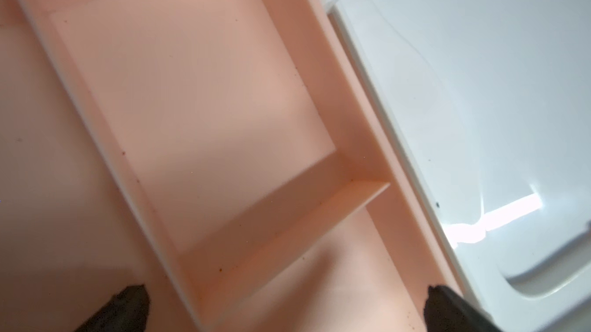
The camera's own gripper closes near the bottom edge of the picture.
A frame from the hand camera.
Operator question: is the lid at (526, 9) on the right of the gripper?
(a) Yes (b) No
(a) Yes

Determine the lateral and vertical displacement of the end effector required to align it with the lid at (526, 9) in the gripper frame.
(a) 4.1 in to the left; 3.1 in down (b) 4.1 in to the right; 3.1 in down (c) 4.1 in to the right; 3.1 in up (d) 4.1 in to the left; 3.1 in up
(c) 4.1 in to the right; 3.1 in up

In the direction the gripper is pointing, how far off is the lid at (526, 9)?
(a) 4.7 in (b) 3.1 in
(b) 3.1 in

